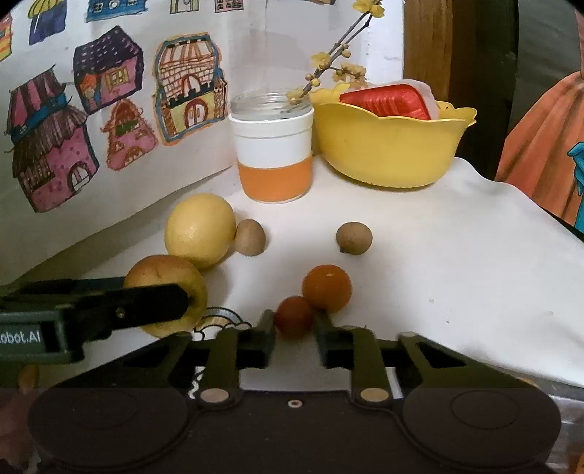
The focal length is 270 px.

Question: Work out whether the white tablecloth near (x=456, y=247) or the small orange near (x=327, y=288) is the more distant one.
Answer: Seen from the camera, of the white tablecloth near (x=456, y=247) and the small orange near (x=327, y=288) the further one is the white tablecloth.

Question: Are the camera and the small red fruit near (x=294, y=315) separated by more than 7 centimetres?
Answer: Yes.

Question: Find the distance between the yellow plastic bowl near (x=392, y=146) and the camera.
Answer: The yellow plastic bowl near (x=392, y=146) has a depth from the camera of 23.4 centimetres.

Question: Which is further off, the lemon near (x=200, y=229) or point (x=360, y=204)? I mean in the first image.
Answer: Of the two, the lemon near (x=200, y=229) and point (x=360, y=204), the farther is point (x=360, y=204).

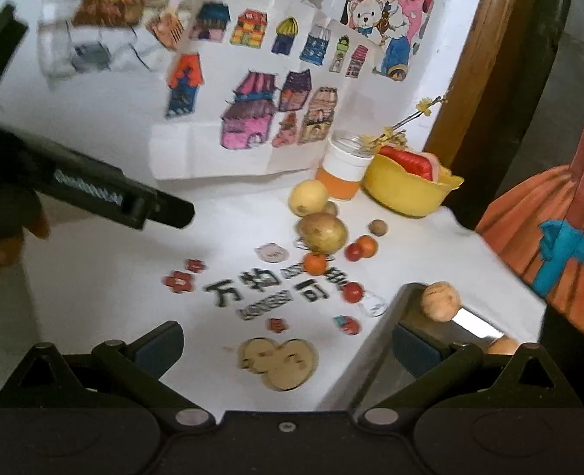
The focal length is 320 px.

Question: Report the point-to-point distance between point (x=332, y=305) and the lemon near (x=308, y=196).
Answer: The lemon near (x=308, y=196) lies at a distance from point (x=332, y=305) of about 17.3 centimetres.

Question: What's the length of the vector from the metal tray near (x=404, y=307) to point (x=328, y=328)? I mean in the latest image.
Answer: The distance of the metal tray near (x=404, y=307) from point (x=328, y=328) is about 11.2 centimetres.

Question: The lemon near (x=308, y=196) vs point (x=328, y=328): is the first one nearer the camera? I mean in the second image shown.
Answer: No.

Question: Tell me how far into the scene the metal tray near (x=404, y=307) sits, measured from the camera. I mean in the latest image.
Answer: The camera sees the metal tray near (x=404, y=307) at a depth of 37.0 centimetres.

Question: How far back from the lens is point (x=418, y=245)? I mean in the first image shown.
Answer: The z-distance from the camera to point (x=418, y=245) is 22.6 centimetres.

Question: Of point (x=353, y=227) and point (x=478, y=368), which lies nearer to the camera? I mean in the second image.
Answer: Between point (x=353, y=227) and point (x=478, y=368), the one that comes first in depth is point (x=478, y=368).

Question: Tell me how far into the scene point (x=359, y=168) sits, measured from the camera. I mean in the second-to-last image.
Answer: In camera coordinates, point (x=359, y=168) has a depth of 27.8 centimetres.

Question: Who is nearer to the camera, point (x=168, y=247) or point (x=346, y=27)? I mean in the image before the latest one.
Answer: Weighing point (x=168, y=247) against point (x=346, y=27) for camera distance, the nearer is point (x=168, y=247).

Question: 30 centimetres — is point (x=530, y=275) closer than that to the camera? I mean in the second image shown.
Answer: No.

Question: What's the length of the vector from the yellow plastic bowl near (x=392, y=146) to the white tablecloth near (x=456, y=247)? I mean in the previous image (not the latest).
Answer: Measured point to point, the yellow plastic bowl near (x=392, y=146) and the white tablecloth near (x=456, y=247) are 11.3 centimetres apart.

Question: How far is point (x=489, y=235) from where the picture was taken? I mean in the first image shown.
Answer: Point (x=489, y=235) sits 23.3 centimetres from the camera.

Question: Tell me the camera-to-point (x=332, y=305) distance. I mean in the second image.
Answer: Looking through the camera, point (x=332, y=305) is about 35.1 centimetres away.

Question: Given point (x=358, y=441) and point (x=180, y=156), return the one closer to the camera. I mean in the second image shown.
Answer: Depth-wise, of point (x=358, y=441) and point (x=180, y=156), the nearer is point (x=358, y=441).

